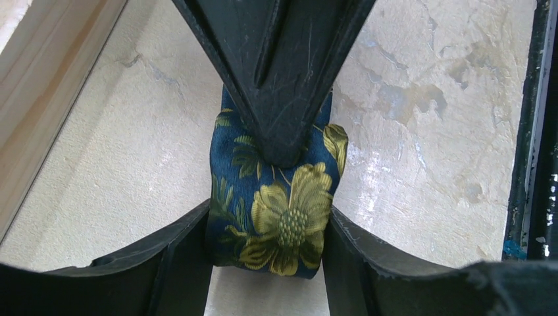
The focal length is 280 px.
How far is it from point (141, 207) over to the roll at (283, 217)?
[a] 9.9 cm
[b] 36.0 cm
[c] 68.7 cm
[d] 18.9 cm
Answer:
a
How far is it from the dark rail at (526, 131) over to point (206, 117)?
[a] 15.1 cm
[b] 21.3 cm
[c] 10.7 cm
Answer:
b
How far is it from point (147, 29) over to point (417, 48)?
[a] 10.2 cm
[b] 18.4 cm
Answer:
b
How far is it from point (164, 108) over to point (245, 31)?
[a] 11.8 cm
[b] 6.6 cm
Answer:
a
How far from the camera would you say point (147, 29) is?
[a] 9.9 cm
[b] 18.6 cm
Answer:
b
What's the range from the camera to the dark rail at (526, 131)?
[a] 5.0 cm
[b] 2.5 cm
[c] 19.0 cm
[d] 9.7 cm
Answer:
c
